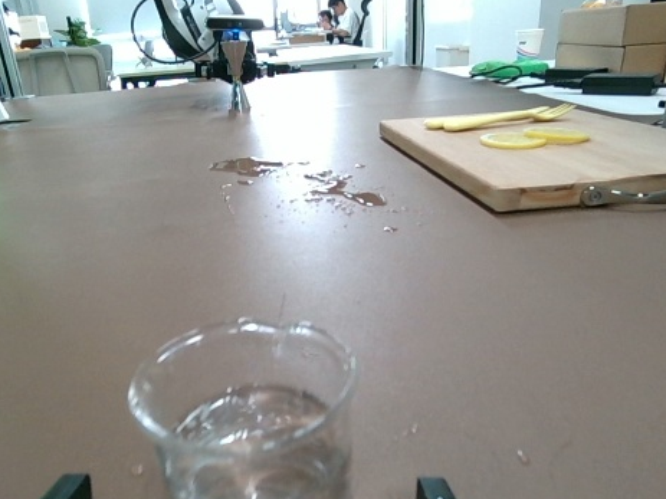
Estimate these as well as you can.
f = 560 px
Estimate depth: the spot at column 167, row 447.
A. 28.1cm
B. 9.3cm
C. 19.5cm
D. 13.5cm
Answer: D.
At what distance from the camera does the spot at column 184, row 466 appear?
A. 12.9cm
B. 7.1cm
Answer: A.
Does the spot at column 617, row 71 sit beyond the 47cm mark from the camera?
A. No
B. Yes
Answer: B.
What's the distance from my viewpoint to the spot at column 364, row 347?
A. 12.4cm
B. 24.2cm
Answer: B.
